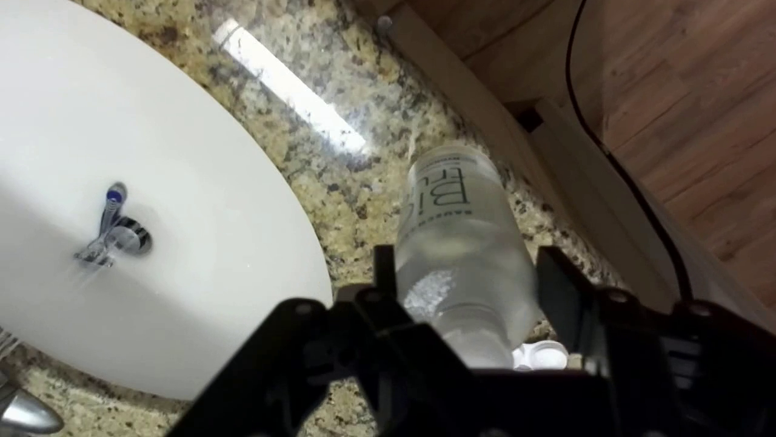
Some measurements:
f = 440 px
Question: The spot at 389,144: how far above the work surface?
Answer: Its height is 0.000 meters.

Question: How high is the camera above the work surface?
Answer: It's 0.271 meters up.

